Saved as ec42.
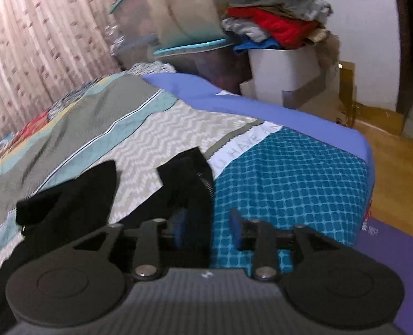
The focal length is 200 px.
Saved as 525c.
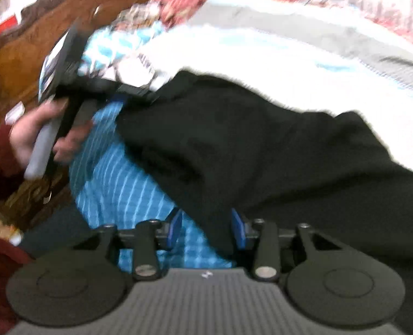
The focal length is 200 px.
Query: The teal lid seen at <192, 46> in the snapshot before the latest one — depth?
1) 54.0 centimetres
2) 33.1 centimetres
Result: 1
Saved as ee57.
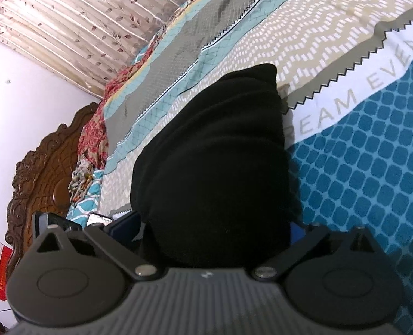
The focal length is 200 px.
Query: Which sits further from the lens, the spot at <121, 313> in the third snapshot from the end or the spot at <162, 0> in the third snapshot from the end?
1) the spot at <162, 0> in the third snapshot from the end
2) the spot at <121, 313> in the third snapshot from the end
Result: 1
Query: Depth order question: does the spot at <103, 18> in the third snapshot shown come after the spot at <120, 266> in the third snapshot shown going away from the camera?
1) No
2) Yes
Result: 2
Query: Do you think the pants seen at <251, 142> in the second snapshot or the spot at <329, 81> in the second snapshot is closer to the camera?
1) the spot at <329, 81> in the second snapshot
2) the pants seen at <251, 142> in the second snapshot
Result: 2
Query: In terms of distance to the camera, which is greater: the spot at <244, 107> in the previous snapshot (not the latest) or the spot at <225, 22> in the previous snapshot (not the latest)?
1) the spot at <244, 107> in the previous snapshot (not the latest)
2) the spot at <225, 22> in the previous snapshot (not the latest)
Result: 2
